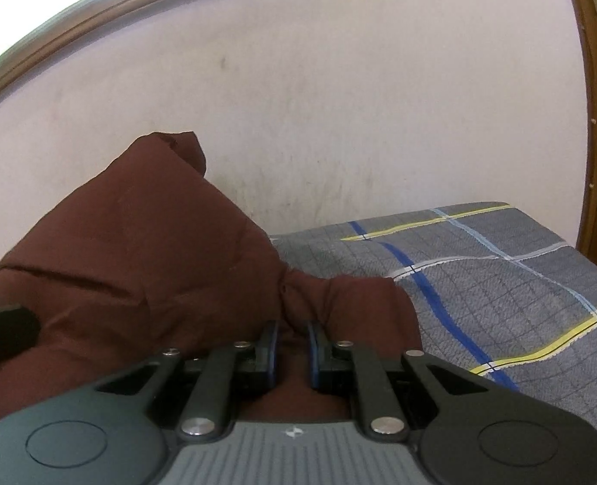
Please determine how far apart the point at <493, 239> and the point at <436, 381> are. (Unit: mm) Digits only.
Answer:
311
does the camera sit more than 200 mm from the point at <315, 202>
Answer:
Yes.
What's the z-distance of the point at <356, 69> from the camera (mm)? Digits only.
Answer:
397
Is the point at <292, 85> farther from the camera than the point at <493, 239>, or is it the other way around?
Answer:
point at <292, 85>
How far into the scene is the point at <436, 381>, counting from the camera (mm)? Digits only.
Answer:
69
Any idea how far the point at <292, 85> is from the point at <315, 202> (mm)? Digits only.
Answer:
173
